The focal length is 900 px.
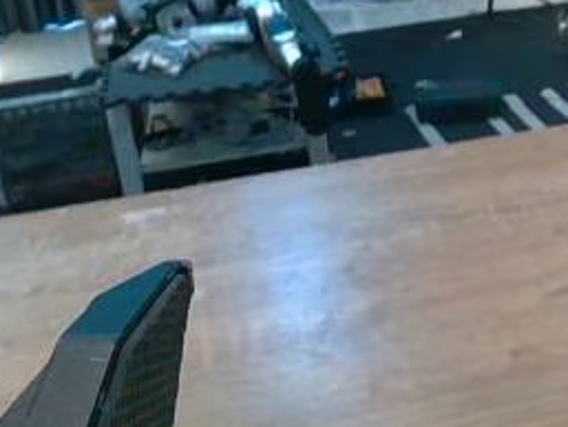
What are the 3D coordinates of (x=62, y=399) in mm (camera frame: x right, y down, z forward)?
(-19, 16, 80)

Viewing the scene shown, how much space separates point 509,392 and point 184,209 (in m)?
0.286

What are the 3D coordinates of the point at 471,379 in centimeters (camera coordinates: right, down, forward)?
(8.0, 7.0, 38.1)

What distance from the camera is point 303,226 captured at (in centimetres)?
54.6

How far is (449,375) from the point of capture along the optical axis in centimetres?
38.7

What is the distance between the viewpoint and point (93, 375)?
3.25 inches

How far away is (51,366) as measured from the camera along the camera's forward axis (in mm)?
85

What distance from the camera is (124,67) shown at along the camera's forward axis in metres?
1.839

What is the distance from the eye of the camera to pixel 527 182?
566mm

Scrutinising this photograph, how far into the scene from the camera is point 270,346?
1.400ft

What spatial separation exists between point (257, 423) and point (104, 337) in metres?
0.296

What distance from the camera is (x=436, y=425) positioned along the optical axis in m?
0.357

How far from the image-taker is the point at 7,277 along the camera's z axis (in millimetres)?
535

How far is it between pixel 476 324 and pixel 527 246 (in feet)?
0.281

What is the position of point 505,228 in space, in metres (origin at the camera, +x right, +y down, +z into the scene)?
(0.127, 0.008, 0.510)

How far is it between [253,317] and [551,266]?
0.516 ft
